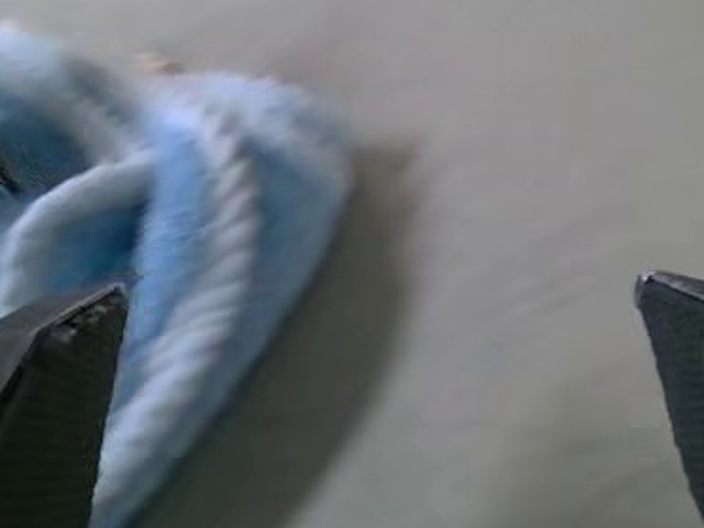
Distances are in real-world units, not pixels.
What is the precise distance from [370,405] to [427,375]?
0.046 feet

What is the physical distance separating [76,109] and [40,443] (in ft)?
0.495

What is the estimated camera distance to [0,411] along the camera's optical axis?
6.3 centimetres

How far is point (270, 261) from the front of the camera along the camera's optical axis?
167 millimetres

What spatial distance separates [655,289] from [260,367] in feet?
0.328

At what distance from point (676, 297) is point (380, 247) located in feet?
0.320

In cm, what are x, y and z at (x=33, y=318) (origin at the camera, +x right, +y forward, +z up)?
(-3.5, 8.0, -0.6)

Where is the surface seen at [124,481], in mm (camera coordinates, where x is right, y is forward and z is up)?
(-46, 151, -44)

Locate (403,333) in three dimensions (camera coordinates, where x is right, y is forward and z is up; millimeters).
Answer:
(11, 169, -15)

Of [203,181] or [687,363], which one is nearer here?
[687,363]

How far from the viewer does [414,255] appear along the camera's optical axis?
7.10 inches

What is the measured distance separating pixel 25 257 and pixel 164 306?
0.115 ft

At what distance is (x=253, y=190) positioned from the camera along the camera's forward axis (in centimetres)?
16.6

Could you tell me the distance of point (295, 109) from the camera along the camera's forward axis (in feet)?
0.604

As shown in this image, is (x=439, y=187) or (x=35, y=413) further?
(x=439, y=187)

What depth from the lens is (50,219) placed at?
0.546 feet

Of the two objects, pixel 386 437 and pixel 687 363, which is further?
pixel 386 437

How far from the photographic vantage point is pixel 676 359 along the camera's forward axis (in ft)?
0.309

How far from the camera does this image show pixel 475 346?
16.0 centimetres

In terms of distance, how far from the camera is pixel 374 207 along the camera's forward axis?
0.193 metres

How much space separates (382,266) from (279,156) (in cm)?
3.6
